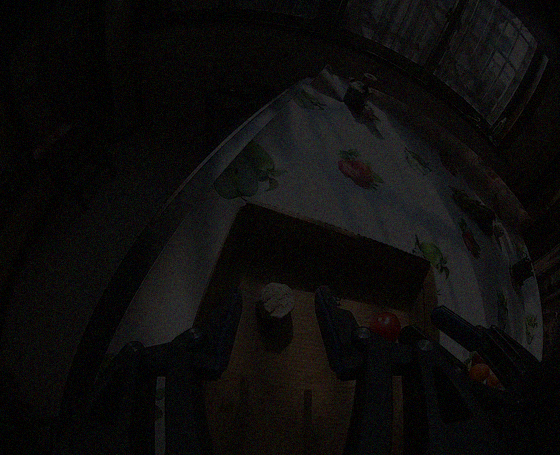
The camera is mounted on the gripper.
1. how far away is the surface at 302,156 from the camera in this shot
27.9 cm.
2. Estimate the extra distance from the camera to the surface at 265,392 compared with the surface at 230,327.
4.3 cm.
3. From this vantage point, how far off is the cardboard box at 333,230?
17.9 cm.
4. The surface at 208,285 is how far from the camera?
13.4 cm.
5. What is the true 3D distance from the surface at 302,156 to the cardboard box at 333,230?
14.5 cm.
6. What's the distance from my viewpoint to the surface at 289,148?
27.8 cm.
